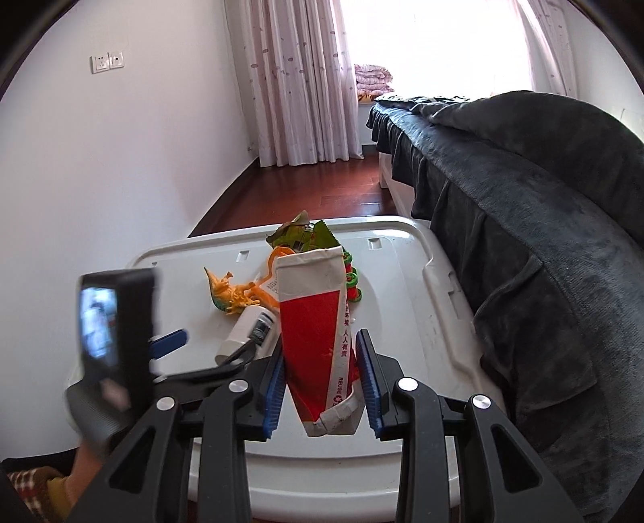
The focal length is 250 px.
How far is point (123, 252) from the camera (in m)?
0.643
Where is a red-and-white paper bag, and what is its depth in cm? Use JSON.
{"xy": [323, 378], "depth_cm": 8.9}
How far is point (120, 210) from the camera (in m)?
0.615
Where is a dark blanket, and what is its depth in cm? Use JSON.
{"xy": [526, 184], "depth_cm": 21.4}
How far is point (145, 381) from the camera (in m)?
0.103
